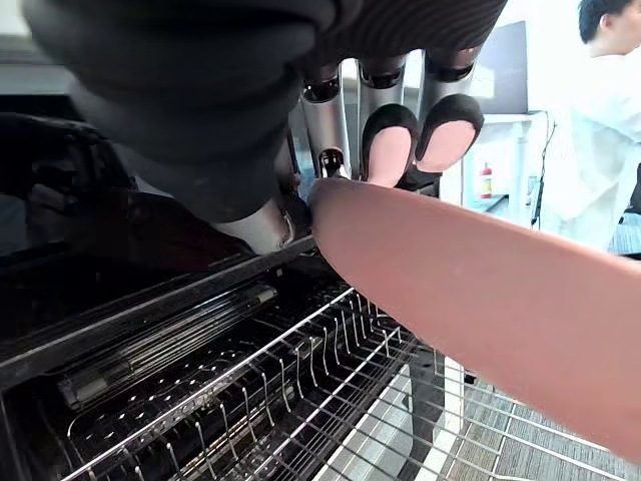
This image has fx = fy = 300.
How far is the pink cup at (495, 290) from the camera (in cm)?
6.4
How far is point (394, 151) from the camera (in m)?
0.114
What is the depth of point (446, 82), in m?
0.102
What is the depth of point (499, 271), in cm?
5.8
